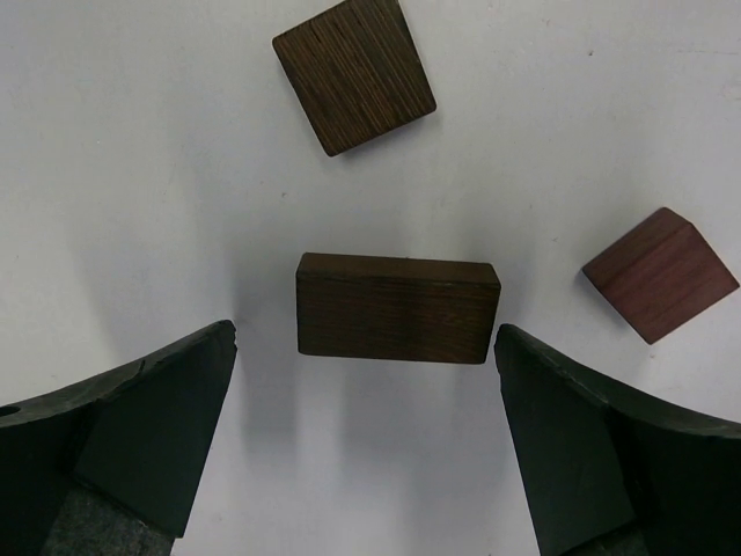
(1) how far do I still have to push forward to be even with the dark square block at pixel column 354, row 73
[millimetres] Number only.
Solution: 22
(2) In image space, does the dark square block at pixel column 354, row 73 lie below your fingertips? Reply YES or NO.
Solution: NO
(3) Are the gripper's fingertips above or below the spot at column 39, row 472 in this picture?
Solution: above
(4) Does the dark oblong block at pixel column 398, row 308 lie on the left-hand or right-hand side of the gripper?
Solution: right
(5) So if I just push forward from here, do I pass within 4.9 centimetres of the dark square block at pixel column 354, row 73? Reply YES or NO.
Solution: NO
